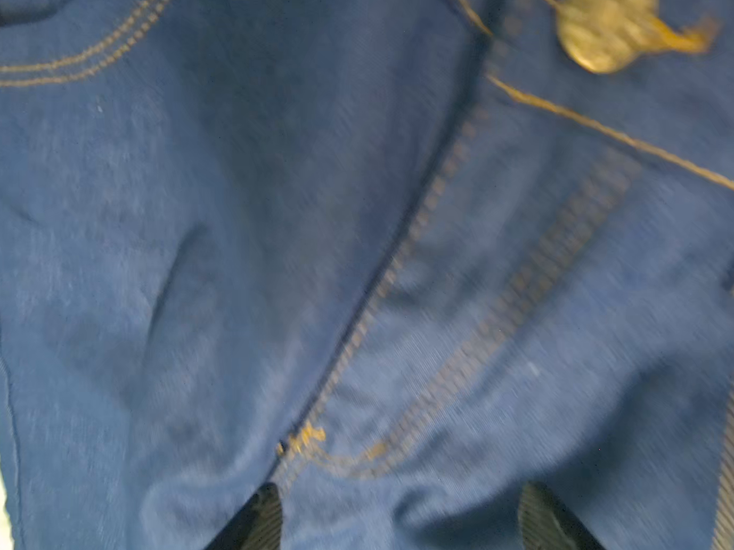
In the wrist view, the vertical jog that puts the tool tip in line with the brass button is 10.6 centimeters up.
The distance from the fingertips to the fly stitching is 8.8 centimeters.
The along-axis distance from the fingertips to the brass button works out to 4.9 centimeters.
